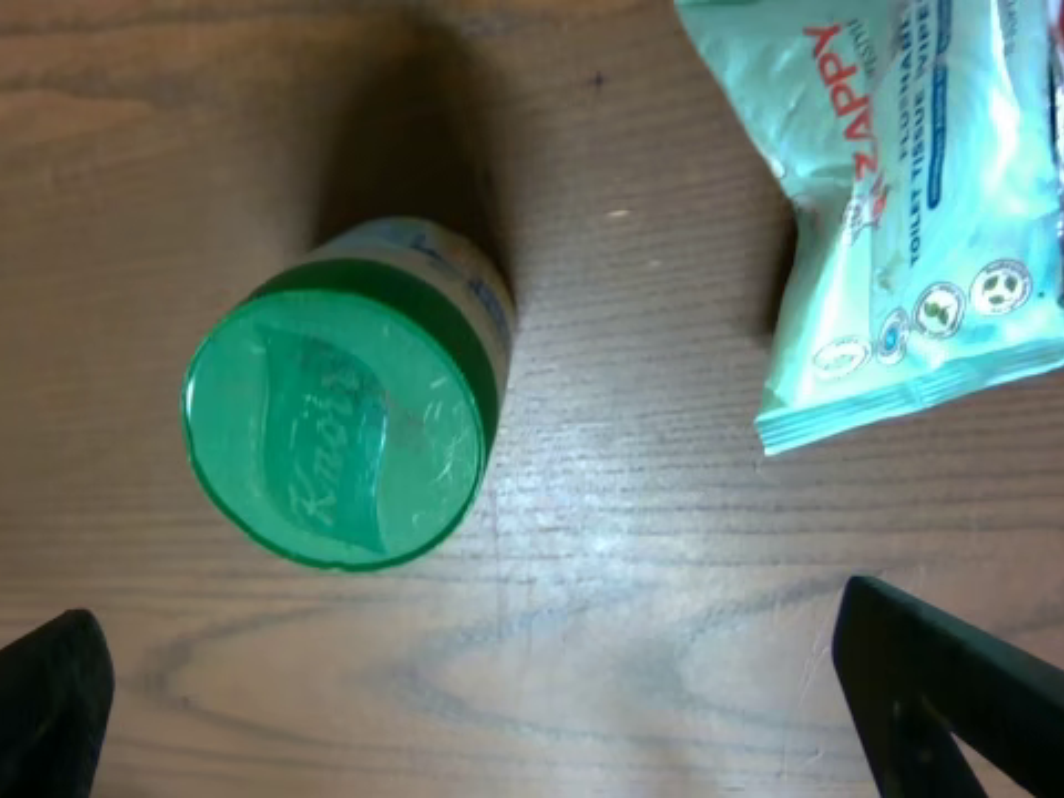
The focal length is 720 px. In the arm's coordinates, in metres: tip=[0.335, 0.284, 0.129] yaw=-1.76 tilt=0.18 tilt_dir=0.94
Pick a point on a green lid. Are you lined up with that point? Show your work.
Green lid: pixel (335, 431)
Spot straight below the gripper: (528, 357)
Gap right in the picture ≈ -0.032 m
Gap up in the picture ≈ 0.008 m, ignoring height (the point only appears below the landing spot because of the viewpoint)
Picture right, in the arm's axes = (cos(yaw), sin(yaw)) = (cos(-1.76), sin(-1.76)) = (-0.188, -0.982)
Picture up, in the arm's axes = (-sin(yaw), cos(yaw)) = (0.982, -0.188)
Move = gap right × picture right + gap up × picture up = -0.032 × (-0.188, -0.982) + 0.008 × (0.982, -0.188) = (0.014, 0.030) m
Target = tip + move = (0.335, 0.284) + (0.014, 0.030) = (0.349, 0.314) m
Length of the move = √(0.014² + 0.030²) = 0.033 m
Lined up (within 0.02 m)? 0.033 ≥ 0.02, so no
